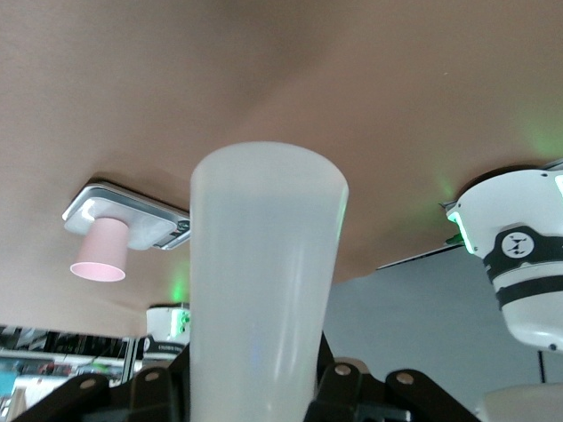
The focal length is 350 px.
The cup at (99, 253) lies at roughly 498 millimeters from the camera.
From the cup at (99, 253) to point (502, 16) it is 558 millimeters.
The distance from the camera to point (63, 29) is 320 millimeters.
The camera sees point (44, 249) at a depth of 738 millimeters.
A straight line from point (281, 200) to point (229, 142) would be 365 millimeters long.
